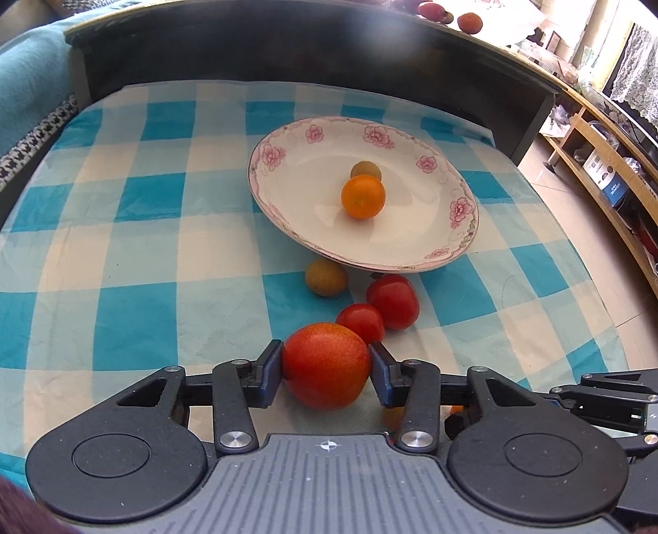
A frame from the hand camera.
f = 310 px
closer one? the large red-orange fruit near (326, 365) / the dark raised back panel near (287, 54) Closer: the large red-orange fruit
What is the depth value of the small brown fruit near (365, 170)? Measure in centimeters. Estimated at 23.7cm.
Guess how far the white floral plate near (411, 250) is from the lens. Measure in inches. The depth is 8.6in.
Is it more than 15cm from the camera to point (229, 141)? yes
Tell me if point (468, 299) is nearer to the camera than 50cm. yes
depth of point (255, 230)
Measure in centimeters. Depth: 21.5cm.
